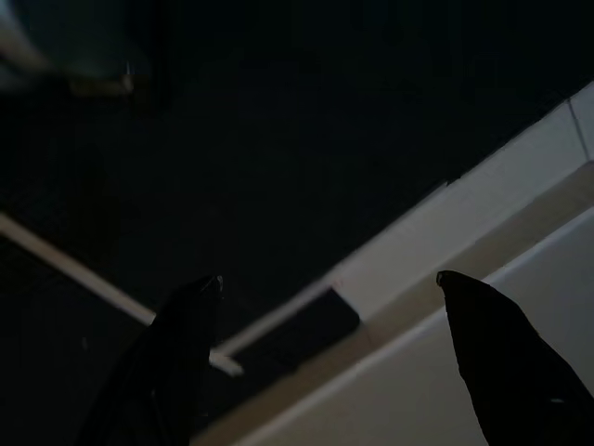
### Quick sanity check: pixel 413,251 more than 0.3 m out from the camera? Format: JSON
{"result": true}

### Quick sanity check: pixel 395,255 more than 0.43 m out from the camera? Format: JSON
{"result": true}

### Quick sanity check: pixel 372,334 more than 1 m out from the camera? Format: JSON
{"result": false}

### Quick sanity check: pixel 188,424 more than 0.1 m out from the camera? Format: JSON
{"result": false}

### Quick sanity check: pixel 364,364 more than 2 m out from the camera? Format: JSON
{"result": false}

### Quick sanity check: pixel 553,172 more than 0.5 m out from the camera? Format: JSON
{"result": true}

